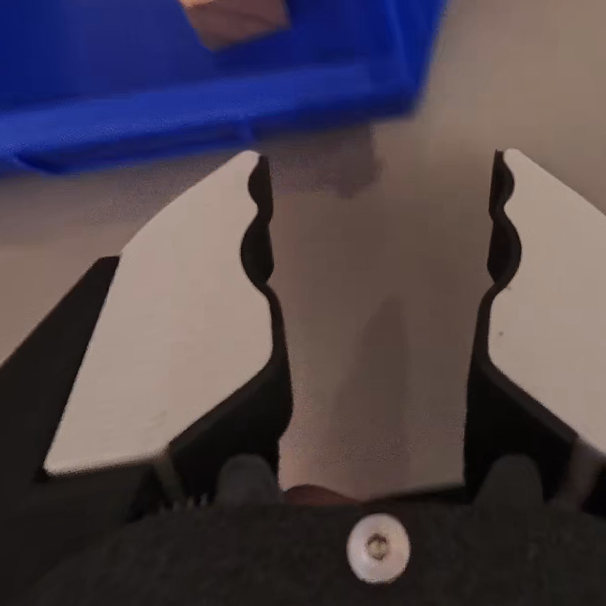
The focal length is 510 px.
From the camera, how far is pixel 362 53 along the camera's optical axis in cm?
21.4

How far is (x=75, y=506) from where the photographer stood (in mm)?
67

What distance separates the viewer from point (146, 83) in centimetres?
22.5

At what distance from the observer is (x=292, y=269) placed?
8.78 inches

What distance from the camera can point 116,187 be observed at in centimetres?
23.0

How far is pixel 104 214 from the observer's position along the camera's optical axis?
230 mm

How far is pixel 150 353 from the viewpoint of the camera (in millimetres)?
81

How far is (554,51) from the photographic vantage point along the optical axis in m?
0.207

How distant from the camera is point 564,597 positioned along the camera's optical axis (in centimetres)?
4.9

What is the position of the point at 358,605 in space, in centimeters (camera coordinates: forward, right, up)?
(5.2, 0.6, -2.5)
